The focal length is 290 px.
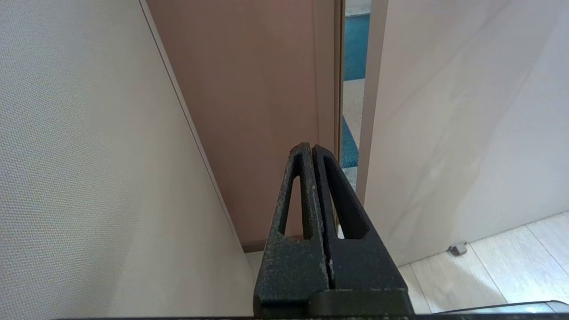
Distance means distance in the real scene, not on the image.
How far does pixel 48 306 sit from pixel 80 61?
220 mm

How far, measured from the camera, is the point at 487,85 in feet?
1.598

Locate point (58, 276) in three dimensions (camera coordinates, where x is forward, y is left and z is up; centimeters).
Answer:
(21.8, 17.3, -8.4)

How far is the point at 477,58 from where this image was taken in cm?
44.4

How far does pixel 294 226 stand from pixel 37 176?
83.2cm

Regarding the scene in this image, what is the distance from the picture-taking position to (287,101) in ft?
2.305

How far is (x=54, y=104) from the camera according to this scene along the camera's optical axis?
243mm

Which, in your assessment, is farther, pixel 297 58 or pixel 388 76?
pixel 297 58

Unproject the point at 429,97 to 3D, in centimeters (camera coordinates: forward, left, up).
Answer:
(48.9, -24.0, 11.5)

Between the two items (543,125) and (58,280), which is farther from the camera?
(543,125)

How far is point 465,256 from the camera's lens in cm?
84.3

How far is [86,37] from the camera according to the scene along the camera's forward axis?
0.981ft

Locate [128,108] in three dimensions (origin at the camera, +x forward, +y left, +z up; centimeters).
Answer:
(35.8, 19.6, 7.1)

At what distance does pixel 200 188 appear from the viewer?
578 mm

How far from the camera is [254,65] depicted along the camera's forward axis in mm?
632

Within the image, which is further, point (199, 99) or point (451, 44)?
point (199, 99)

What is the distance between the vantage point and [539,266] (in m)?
0.804

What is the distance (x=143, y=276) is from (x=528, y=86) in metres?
0.660

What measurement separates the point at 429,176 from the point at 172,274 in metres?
0.539

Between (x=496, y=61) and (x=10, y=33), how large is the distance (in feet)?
1.936

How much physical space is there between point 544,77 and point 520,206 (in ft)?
1.427

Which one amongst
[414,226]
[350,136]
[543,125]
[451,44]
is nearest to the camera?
[451,44]

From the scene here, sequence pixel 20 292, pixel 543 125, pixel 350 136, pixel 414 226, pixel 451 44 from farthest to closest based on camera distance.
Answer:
pixel 350 136 → pixel 414 226 → pixel 543 125 → pixel 451 44 → pixel 20 292
